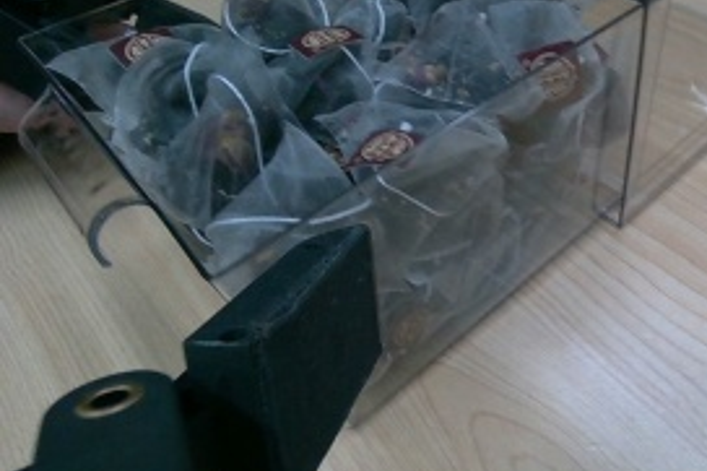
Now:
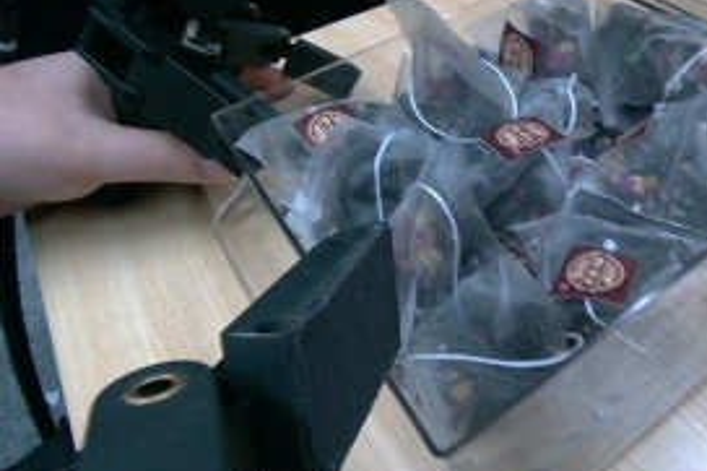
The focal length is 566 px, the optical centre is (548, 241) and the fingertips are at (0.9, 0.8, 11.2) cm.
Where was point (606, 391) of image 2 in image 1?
[416, 260]
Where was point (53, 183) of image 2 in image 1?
out of view
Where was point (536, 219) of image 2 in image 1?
[338, 110]
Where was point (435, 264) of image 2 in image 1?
[241, 151]
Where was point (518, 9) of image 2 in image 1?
out of view
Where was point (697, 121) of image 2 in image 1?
[476, 11]
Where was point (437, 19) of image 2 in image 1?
out of view
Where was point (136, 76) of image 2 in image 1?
out of view
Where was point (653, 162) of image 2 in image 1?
[442, 53]
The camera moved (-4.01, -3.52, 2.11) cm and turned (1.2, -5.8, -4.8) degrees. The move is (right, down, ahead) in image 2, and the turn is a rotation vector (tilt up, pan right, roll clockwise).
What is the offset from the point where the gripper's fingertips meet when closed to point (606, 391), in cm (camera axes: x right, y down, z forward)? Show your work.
Match in image 1: (416, 260)
Lens distortion: small
Without the rotation = (416, 260) rotated by (-1.2, 5.8, 4.8) degrees = (473, 263)
Parallax in x = 473 - 606 = -133 px
Pixels from centre = 473 - 548 = -75 px
Depth = (focal length × move right - pixels from centre × move ahead) / parallax = (566 × (-4.01) - (-75) × 2.11) / (-133) = (-2269.66 - (-158.25)) / (-133) = -2111.41 / (-133) = 15.9 cm
Right of the camera = (x - centre x) × depth / focal length = (606 - 548) × 15.9 / 566 = 1.6 cm
Down from the camera = (y - centre y) × depth / focal length = (391 - 241) × 15.9 / 566 = 4.2 cm
From the fingertips = (right, down, depth) - fingertips = (1.6, 4.2, 15.9) - (0.9, 0.8, 11.2) = (0.7, 3.4, 4.7) cm
Between the fingers? no
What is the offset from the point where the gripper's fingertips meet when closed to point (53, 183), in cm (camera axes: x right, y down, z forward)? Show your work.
Match in image 1: out of view, so can't triangulate
Depth by eye ≈ 24.8 cm
Right of the camera ≈ -22.0 cm
Down from the camera ≈ -2.6 cm
From the fingertips = (right, down, depth) - fingertips = (-22.0, -2.6, 24.8) - (0.9, 0.8, 11.2) = (-22.9, -3.4, 13.6) cm
Between the fingers? no
